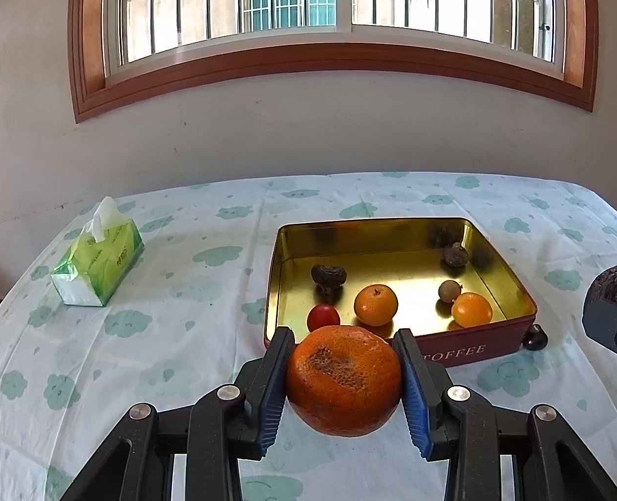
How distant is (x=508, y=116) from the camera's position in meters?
0.624

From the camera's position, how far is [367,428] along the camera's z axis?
0.087 m

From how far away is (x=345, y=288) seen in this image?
0.329 m

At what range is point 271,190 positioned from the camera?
22.45 inches

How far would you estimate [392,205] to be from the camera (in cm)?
49.2

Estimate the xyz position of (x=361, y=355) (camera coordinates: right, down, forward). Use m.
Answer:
(0.017, 0.035, 0.094)

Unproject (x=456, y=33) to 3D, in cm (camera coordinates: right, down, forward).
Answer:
(43.9, -69.6, 68.7)

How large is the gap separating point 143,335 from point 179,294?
73mm

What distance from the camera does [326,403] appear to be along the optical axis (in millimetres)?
85

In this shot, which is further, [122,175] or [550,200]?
[122,175]

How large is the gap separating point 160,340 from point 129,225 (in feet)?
0.672

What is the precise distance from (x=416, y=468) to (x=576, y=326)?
0.248m

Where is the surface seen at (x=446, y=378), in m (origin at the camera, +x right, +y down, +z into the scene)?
(0.044, 0.042, 0.084)

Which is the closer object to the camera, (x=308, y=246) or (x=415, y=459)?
(x=415, y=459)

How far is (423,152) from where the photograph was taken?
27.57 inches

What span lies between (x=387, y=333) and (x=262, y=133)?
1.914 feet

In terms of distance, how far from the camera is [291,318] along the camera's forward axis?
298 millimetres

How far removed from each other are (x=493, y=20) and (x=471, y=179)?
25.88 inches

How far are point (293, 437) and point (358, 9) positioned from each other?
99.2cm

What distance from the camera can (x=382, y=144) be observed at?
0.695 m

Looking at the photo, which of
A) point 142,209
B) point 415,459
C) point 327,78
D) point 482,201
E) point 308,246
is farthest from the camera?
point 327,78

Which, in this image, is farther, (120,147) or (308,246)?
(120,147)

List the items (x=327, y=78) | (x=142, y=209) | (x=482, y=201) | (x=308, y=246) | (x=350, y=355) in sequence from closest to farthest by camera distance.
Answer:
(x=350, y=355), (x=308, y=246), (x=482, y=201), (x=142, y=209), (x=327, y=78)
